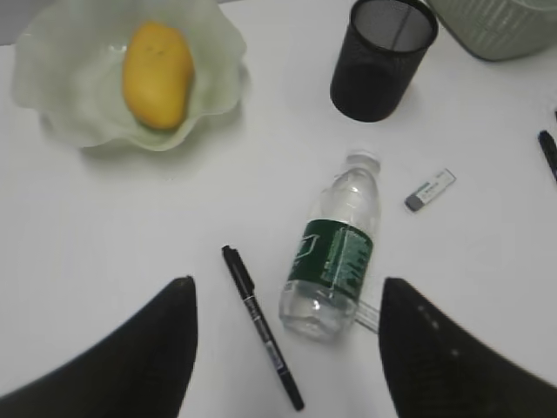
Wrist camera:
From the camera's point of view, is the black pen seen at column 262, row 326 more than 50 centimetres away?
Nope.
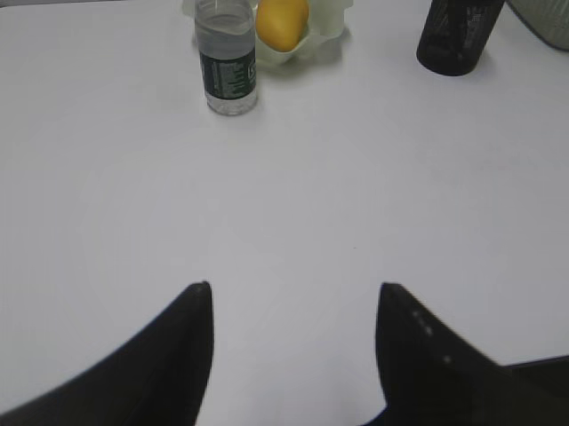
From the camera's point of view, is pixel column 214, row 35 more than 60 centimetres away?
Nope.
